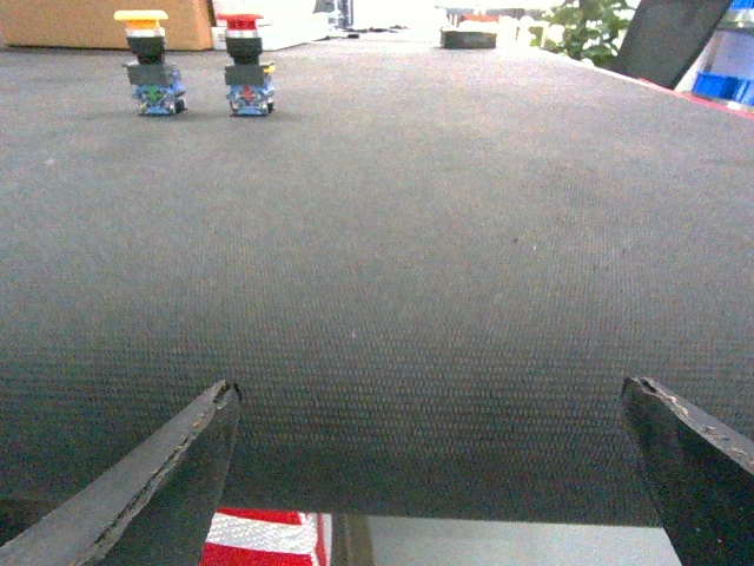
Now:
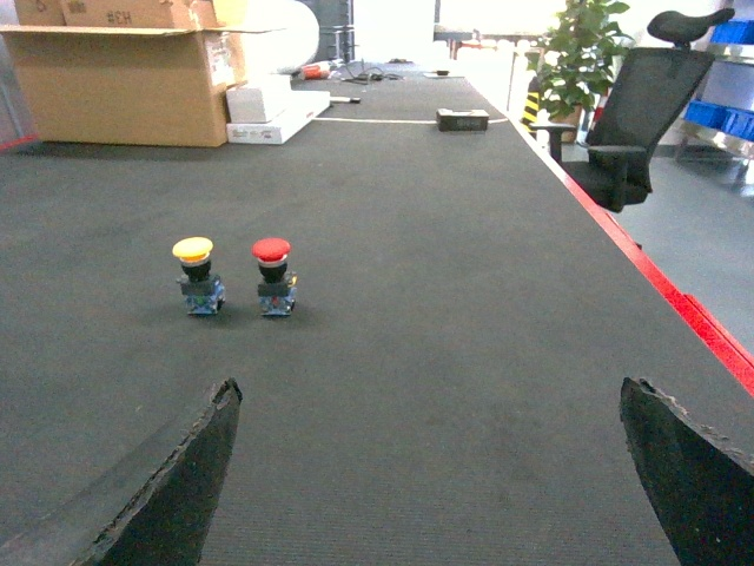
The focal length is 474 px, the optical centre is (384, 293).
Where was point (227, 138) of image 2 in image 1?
[212, 43]
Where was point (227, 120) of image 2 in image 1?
[212, 23]
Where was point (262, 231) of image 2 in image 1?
hidden
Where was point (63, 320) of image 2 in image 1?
out of view
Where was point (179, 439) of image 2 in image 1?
on the gripper
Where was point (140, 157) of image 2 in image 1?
[113, 54]
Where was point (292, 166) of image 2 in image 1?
[282, 59]
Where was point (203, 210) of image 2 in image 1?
hidden
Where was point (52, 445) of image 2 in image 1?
out of view
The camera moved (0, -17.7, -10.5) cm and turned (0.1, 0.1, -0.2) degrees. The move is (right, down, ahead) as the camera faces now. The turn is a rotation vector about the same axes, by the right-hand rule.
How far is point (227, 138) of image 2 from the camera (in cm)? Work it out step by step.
Match in image 1: (212, 43)
Lens distortion: small
Corrected for the turn = (212, 43) rotated by (-0.1, -0.1, 0.2) degrees = (212, 43)
Disparity in y = 43 - 138 = -95 px
Pixels from centre = 43 - 293 = -250 px
Depth = (focal length × move down - pixels from centre × move ahead) / disparity = (474 × (-17.7) - (-250) × (-10.5)) / (-95) = (-8389.8 - 2625) / (-95) = -11014.8 / (-95) = 115.9 cm
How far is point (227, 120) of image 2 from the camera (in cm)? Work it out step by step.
Match in image 1: (212, 23)
Lens distortion: small
Corrected for the turn = (212, 23) rotated by (-0.1, -0.1, 0.2) degrees = (212, 23)
Disparity in y = 23 - 120 = -97 px
Pixels from centre = 23 - 293 = -270 px
Depth = (focal length × move down - pixels from centre × move ahead) / disparity = (474 × (-17.7) - (-270) × (-10.5)) / (-97) = (-8389.8 - 2835) / (-97) = -11224.8 / (-97) = 115.7 cm
